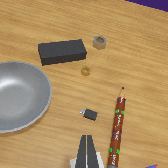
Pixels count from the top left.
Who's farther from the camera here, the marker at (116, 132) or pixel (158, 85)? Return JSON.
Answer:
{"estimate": "pixel (158, 85)"}
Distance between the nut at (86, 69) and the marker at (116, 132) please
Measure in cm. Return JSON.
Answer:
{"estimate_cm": 12.7}
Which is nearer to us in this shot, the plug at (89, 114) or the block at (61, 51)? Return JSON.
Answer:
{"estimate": "plug"}
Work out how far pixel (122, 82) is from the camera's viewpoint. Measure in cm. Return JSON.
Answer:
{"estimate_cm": 32.0}
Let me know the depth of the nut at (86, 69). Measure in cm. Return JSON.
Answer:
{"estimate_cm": 32.1}
